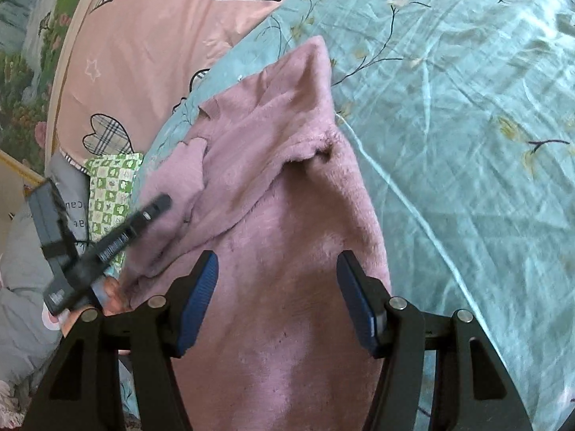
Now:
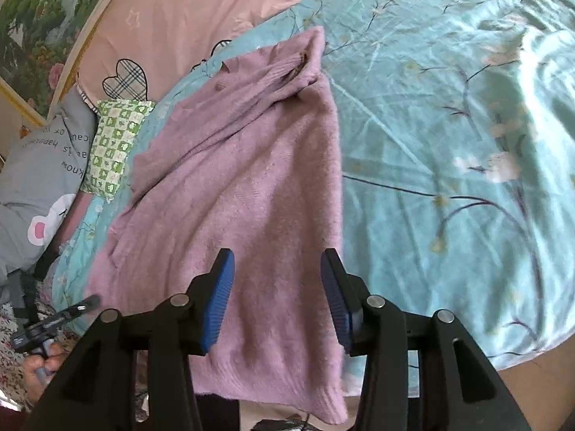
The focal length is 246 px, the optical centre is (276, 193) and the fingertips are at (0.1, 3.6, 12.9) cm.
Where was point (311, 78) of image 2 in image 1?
[321, 143]
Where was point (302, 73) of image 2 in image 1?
[306, 132]
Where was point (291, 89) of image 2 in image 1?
[294, 162]
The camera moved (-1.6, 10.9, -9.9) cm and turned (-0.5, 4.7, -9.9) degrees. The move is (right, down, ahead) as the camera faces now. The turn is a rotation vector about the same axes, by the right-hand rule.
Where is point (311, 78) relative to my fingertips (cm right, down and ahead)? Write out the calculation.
Same point in image 1: (321, 143)
Lens distortion: too large to triangulate
Depth by eye ~ 27.3 cm
Right of the camera ~ 4.2 cm
Down from the camera ~ -13.9 cm
From the fingertips = (right, down, depth) - fingertips = (4.2, -13.9, 27.3) - (0.1, 3.6, 12.9) = (4.1, -17.5, 14.4) cm
Would closing now pinch that exact spot? no
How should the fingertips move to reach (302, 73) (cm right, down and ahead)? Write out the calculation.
Same point in image 1: (306, 132)
Lens distortion: too large to triangulate
Depth by eye ~ 28.1 cm
Right of the camera ~ 3.3 cm
Down from the camera ~ -15.0 cm
From the fingertips = (right, down, depth) - fingertips = (3.3, -15.0, 28.1) - (0.1, 3.6, 12.9) = (3.2, -18.6, 15.2) cm
Would closing now pinch that exact spot? no
